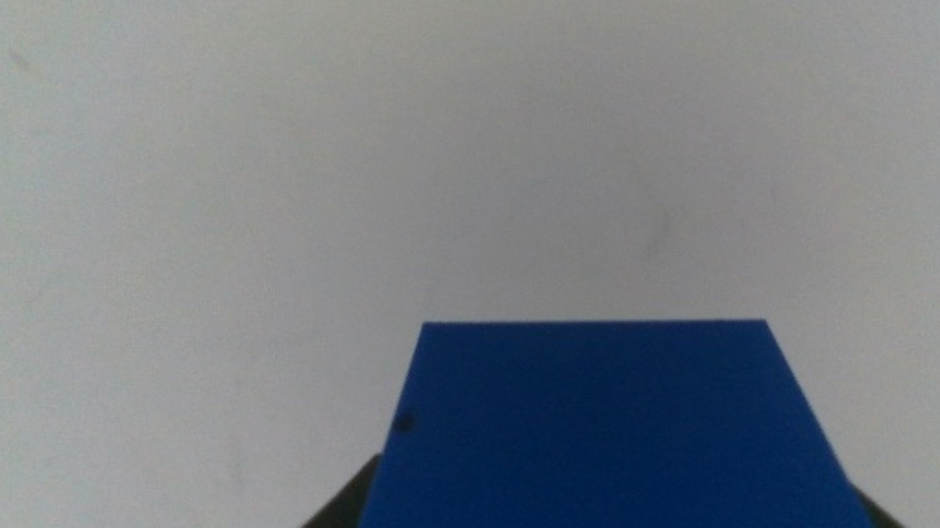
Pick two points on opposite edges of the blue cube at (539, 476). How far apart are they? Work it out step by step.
Physical size ≈ 5.4 cm
Opposite edges: (375, 476), (844, 476)
Size in pixels = 844 - 375 = 469 px
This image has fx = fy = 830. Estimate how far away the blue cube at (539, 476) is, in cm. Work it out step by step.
Depth = focal length × physical size / size in pixels = 830 × 5.4 / 469 = 9.6 cm
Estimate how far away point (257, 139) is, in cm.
26.3
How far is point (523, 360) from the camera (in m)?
0.110
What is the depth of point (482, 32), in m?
0.255
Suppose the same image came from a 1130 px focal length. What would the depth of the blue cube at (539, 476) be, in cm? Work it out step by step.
Depth = focal length × physical size / size in pixels = 1130 × 5.4 / 469 = 13.0 cm
